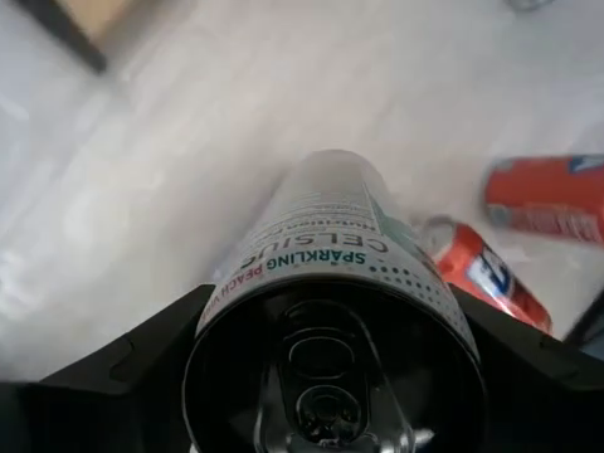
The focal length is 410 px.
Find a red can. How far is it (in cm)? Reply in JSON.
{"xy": [588, 199], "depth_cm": 26.2}
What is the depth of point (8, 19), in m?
0.257
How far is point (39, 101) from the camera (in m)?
0.268
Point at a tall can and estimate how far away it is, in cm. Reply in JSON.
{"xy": [334, 306], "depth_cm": 7.0}
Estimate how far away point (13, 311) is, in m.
0.283
